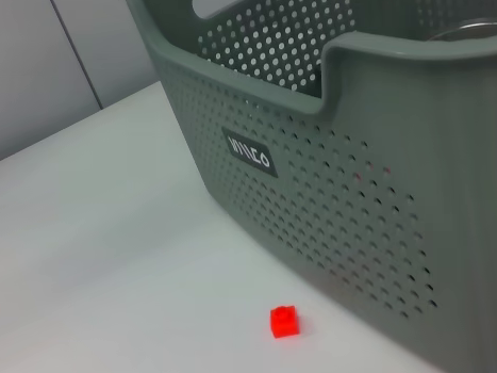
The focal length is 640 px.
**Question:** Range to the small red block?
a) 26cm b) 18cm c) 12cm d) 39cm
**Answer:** d

